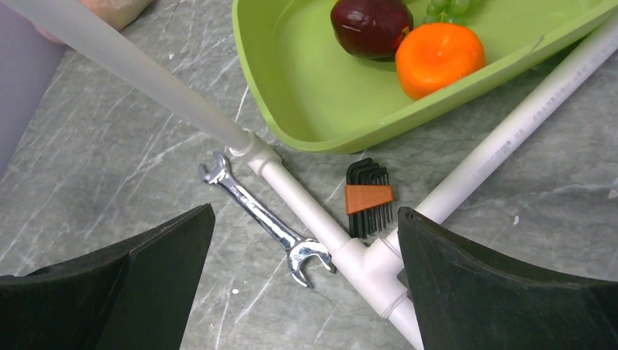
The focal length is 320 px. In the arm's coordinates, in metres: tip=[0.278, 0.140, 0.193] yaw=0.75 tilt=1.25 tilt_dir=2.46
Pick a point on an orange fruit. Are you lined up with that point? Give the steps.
Orange fruit: pixel (441, 51)
Spot straight below the gripper: (373, 250)
Gap right in the picture ~ 0.080 m
Gap up in the picture ~ 0.170 m
Picture right, in the arm's axes = (cos(yaw), sin(yaw)) = (cos(0.75), sin(0.75)) = (0.732, 0.682)
Picture up, in the arm's axes = (-sin(yaw), cos(yaw)) = (-0.682, 0.732)
Move = gap right * picture right + gap up * picture up = 0.080 * (0.732, 0.682) + 0.170 * (-0.682, 0.732) = (-0.057, 0.179) m
Goal = tip + move = (0.278, 0.140) + (-0.057, 0.179) = (0.221, 0.319) m
Length of the move = sqrt((-0.057)**2 + 0.179**2) = 0.188 m
Lined up (within 0.02 m)? 0.188 >= 0.02, so no
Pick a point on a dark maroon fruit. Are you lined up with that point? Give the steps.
Dark maroon fruit: pixel (372, 22)
Spot straight below the gripper: (373, 250)
Gap right in the picture ~ 0.021 m
Gap up in the picture ~ 0.219 m
Picture right, in the arm's axes = (cos(yaw), sin(yaw)) = (cos(0.75), sin(0.75)) = (0.732, 0.682)
Picture up, in the arm's axes = (-sin(yaw), cos(yaw)) = (-0.682, 0.732)
Move = gap right * picture right + gap up * picture up = 0.021 * (0.732, 0.682) + 0.219 * (-0.682, 0.732) = (-0.134, 0.175) m
Goal = tip + move = (0.278, 0.140) + (-0.134, 0.175) = (0.144, 0.315) m
Length of the move = sqrt((-0.134)**2 + 0.175**2) = 0.220 m
Lined up (within 0.02 m)? 0.220 >= 0.02, so no
